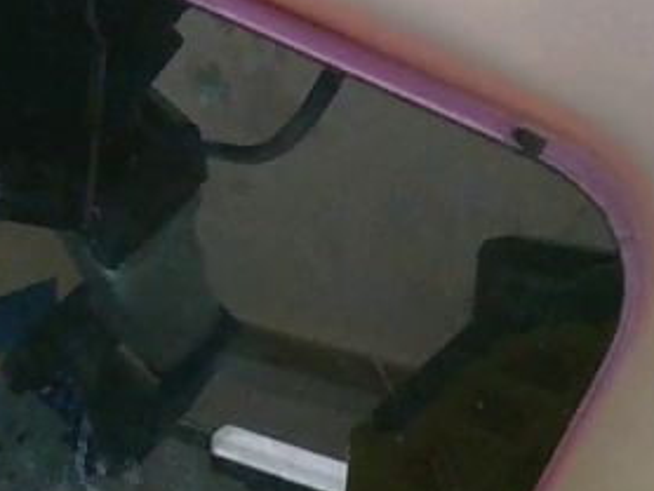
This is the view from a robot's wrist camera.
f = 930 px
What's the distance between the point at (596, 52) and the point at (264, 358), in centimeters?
4.4 centimeters
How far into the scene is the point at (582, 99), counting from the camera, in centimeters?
8.5 centimeters
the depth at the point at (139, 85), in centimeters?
9.4 centimeters
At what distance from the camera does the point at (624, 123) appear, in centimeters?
8.4 centimeters
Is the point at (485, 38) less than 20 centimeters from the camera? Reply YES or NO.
YES
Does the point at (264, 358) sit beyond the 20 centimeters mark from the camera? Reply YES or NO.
NO
